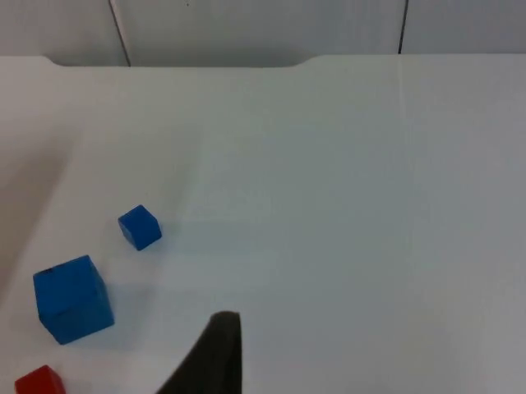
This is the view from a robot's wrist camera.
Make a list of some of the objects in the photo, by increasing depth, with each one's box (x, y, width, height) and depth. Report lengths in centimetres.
1. blue cube: [33, 255, 81, 90]; 42.5 cm
2. blue cube: [118, 205, 44, 45]; 50.2 cm

